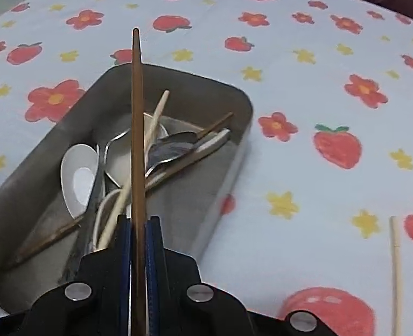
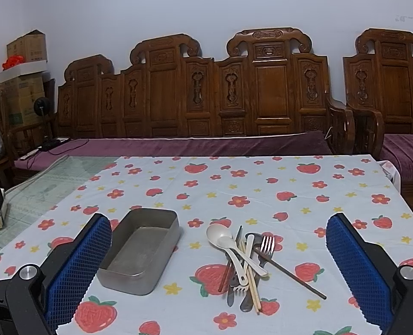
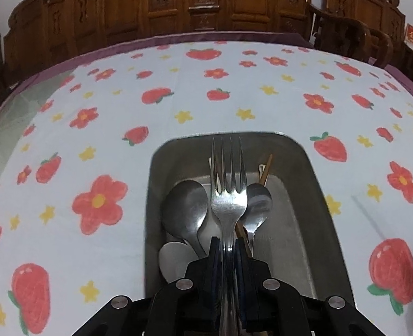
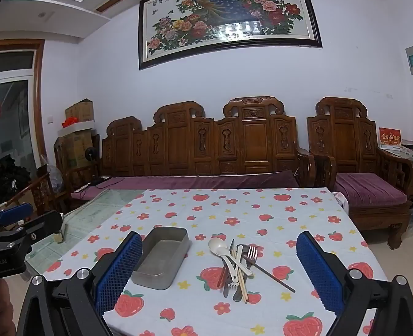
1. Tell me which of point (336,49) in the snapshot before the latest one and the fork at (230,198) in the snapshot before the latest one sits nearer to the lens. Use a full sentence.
Looking at point (336,49) in the snapshot before the latest one and the fork at (230,198) in the snapshot before the latest one, what sits nearer the lens is the fork at (230,198) in the snapshot before the latest one.
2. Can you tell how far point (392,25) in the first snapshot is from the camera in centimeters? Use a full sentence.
The z-distance from the camera to point (392,25) in the first snapshot is 47.5 cm.
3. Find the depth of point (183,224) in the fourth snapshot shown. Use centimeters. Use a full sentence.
The photo places point (183,224) in the fourth snapshot shown at a depth of 68.8 cm.
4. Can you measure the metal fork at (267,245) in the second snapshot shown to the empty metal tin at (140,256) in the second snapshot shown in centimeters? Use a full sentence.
distance from the metal fork at (267,245) in the second snapshot shown to the empty metal tin at (140,256) in the second snapshot shown is roughly 25.9 cm
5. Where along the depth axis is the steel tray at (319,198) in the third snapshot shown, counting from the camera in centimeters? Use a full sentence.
The steel tray at (319,198) in the third snapshot shown is at a depth of 13.5 cm.
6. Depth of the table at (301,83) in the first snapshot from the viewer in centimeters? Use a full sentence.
The z-distance from the camera to the table at (301,83) in the first snapshot is 34.4 cm.
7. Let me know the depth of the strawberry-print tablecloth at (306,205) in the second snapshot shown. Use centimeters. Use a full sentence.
The strawberry-print tablecloth at (306,205) in the second snapshot shown is at a depth of 62.6 cm.
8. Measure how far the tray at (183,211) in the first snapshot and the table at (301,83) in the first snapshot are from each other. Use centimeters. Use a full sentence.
distance from the tray at (183,211) in the first snapshot to the table at (301,83) in the first snapshot is roughly 20.2 cm
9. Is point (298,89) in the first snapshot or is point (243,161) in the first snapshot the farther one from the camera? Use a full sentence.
Of point (298,89) in the first snapshot and point (243,161) in the first snapshot, the one farther from the camera is point (298,89) in the first snapshot.
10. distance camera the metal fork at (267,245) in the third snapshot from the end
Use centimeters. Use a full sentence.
The metal fork at (267,245) in the third snapshot from the end appears at a camera distance of 50.5 cm.
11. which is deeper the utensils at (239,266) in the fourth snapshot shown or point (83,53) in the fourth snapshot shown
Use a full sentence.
For the utensils at (239,266) in the fourth snapshot shown versus point (83,53) in the fourth snapshot shown, the deeper object is point (83,53) in the fourth snapshot shown.
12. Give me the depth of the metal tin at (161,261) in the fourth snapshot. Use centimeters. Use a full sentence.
The depth at the metal tin at (161,261) in the fourth snapshot is 48.3 cm.
